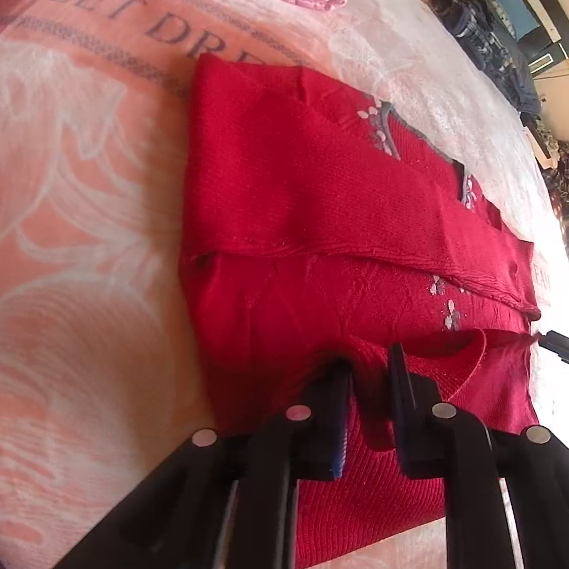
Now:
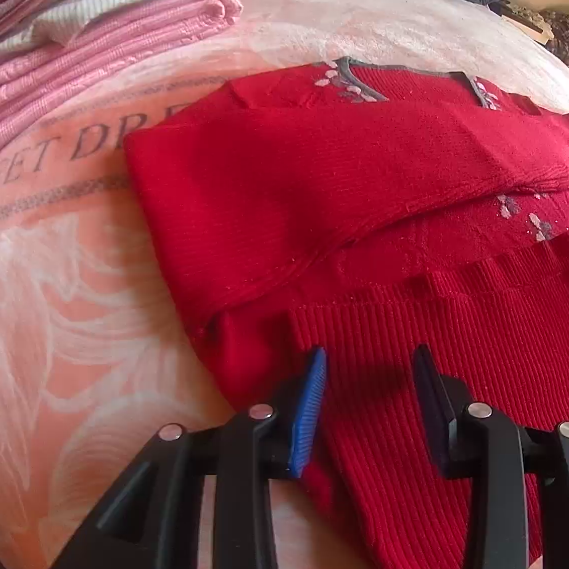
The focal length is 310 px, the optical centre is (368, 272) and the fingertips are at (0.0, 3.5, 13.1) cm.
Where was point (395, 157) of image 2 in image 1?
[382, 209]
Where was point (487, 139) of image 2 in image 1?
[450, 230]
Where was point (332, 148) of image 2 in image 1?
[345, 175]
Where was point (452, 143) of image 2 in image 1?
[424, 220]
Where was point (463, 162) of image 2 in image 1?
[425, 238]
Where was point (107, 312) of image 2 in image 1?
[114, 193]
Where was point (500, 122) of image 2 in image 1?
[467, 221]
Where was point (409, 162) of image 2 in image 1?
[390, 218]
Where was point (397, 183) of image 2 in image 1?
[374, 229]
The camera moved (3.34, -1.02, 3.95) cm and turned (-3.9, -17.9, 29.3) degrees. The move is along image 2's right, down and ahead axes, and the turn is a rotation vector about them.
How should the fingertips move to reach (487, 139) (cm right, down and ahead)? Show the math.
In image 1: (450, 230)
Lens distortion: too large to triangulate
Depth by eye ≈ 21.8 cm
Right of the camera ≈ 9.6 cm
Down from the camera ≈ -10.7 cm
From the fingertips = (right, down, depth) − fingertips = (9.6, -10.7, 21.8) − (0.0, 3.5, 13.1) = (9.6, -14.2, 8.7) cm
Between the fingers? no
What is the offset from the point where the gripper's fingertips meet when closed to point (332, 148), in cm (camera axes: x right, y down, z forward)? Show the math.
In image 1: (345, 175)
Lens distortion: small
Corrected for the turn = (345, 175) rotated by (3.9, 17.9, -29.3) degrees = (388, 152)
Disparity in x = 388 − 332 = 56 px
Pixels from centre = 388 − 368 = 20 px
Depth = (focal length × move right − pixels from centre × move ahead) / disparity = (310 × 3.34 − 20 × 3.95) / 56 = (1035.4 − 79) / 56 = 956.4 / 56 = 17.1 cm
Right of the camera ≈ -2.1 cm
Down from the camera ≈ -7.4 cm
From the fingertips = (right, down, depth) − fingertips = (-2.1, -7.4, 17.1) − (0.0, 3.5, 13.1) = (-2.1, -10.9, 4.0) cm
Between the fingers? no
